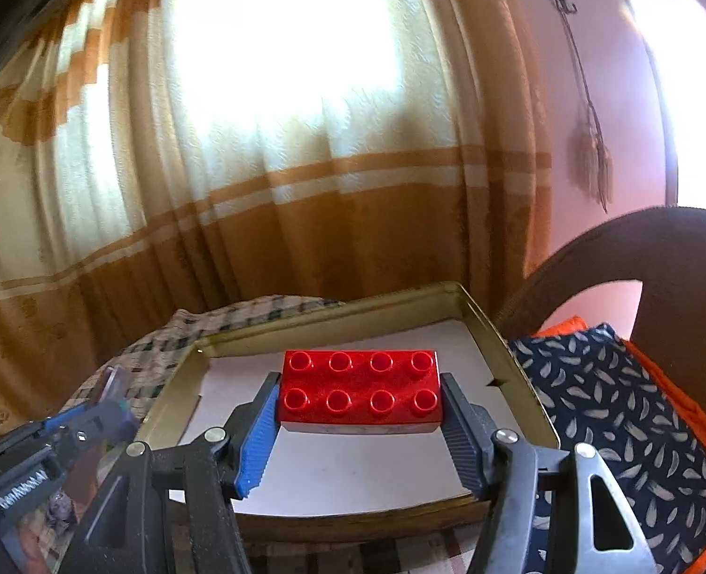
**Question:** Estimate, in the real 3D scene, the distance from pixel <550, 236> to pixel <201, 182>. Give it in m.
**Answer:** Measured point to point, pixel <550, 236> and pixel <201, 182> are 0.762 metres apart.

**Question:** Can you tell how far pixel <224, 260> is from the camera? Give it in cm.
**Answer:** The range from the camera to pixel <224, 260> is 65.2 centimetres.

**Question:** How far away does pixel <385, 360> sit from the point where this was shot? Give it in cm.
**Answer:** The distance from the camera to pixel <385, 360> is 10.9 centimetres.

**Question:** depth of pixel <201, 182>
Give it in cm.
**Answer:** Looking through the camera, pixel <201, 182> is about 57.6 centimetres away.

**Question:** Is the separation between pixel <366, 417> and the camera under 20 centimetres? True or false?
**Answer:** True

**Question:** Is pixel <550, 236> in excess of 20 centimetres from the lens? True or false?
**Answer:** True

